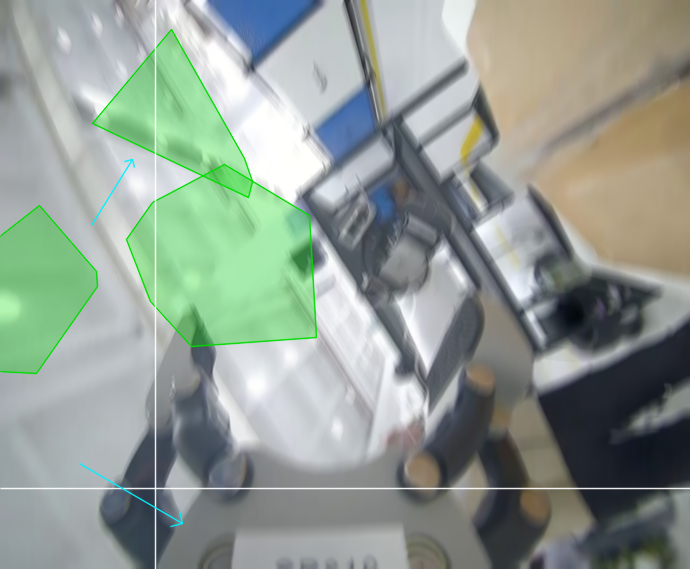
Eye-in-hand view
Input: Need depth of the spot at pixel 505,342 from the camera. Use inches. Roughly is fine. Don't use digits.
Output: three inches
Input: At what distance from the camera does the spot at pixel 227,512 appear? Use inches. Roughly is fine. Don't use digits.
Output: two inches
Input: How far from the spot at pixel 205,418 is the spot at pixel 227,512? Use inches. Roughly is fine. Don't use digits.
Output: one inch
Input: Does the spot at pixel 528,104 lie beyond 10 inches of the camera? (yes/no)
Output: no
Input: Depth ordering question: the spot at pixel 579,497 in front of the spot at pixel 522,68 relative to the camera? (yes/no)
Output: no
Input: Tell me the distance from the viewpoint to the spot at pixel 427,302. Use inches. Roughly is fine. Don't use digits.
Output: seventeen inches
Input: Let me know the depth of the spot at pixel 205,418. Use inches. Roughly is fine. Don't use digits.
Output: three inches
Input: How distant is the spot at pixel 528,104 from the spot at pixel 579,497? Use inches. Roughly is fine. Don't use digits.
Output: thirty-two inches
